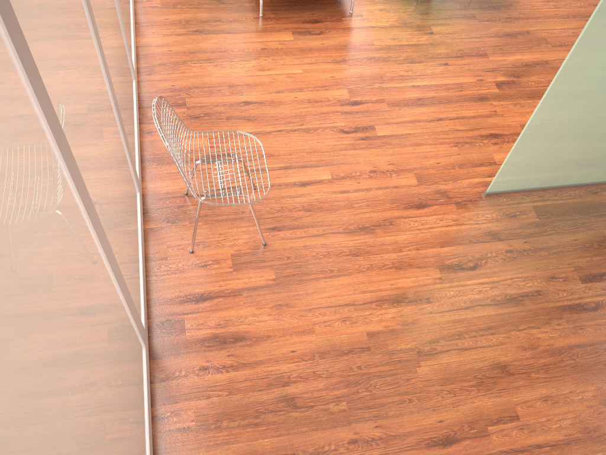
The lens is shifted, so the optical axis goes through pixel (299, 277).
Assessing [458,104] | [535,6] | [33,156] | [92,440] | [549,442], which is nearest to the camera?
[33,156]

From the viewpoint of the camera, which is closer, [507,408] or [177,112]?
[507,408]

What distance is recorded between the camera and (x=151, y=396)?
2.68 meters

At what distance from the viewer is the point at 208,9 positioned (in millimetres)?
4356

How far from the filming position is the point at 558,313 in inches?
123

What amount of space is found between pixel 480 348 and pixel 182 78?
2839 millimetres

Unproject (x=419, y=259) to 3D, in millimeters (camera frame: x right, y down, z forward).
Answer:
(751, -115, 3248)

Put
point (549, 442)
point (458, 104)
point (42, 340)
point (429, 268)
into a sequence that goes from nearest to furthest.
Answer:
1. point (42, 340)
2. point (549, 442)
3. point (429, 268)
4. point (458, 104)

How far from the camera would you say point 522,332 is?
305cm

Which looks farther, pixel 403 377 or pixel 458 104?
pixel 458 104

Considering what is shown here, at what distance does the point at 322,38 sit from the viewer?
428 cm

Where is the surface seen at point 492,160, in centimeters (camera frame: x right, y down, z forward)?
(138, -84, 373)

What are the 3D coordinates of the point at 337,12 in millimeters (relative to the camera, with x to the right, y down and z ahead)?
(331, -2281, 4481)

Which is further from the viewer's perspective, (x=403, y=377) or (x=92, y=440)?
(x=403, y=377)

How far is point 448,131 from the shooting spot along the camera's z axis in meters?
3.85

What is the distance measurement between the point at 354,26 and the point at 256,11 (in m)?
0.83

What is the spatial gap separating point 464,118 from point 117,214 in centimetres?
276

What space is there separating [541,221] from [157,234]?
2.50 metres

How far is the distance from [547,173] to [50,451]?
3380 millimetres

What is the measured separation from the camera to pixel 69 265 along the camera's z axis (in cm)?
147

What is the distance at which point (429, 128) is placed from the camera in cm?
385

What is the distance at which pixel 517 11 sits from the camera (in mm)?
4705

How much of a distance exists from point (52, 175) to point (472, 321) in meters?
2.41
